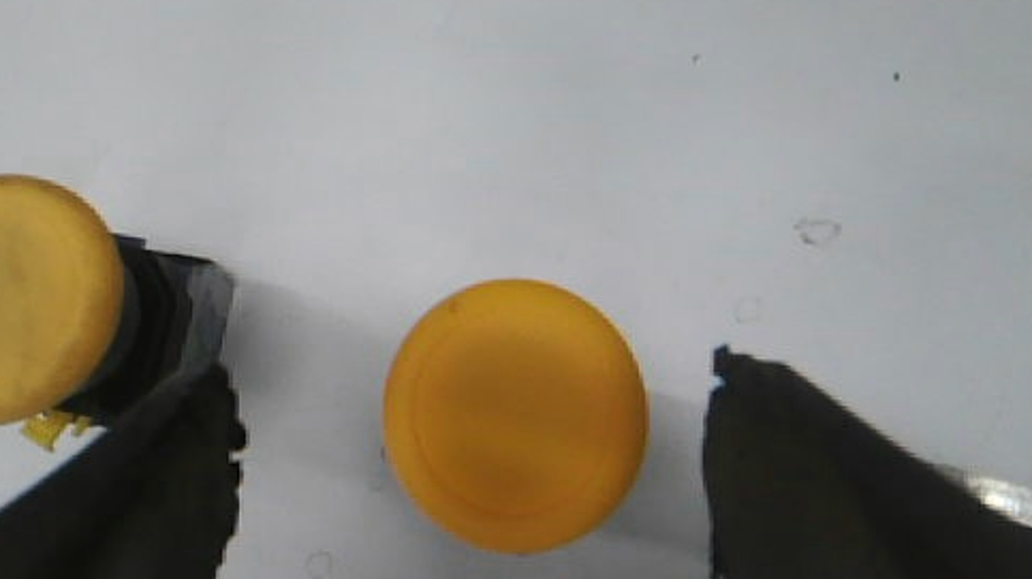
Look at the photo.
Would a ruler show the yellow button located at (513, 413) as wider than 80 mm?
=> No
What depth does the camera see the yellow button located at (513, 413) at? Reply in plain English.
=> Along the camera's viewing axis, the yellow button located at (513, 413) is 150 mm out.
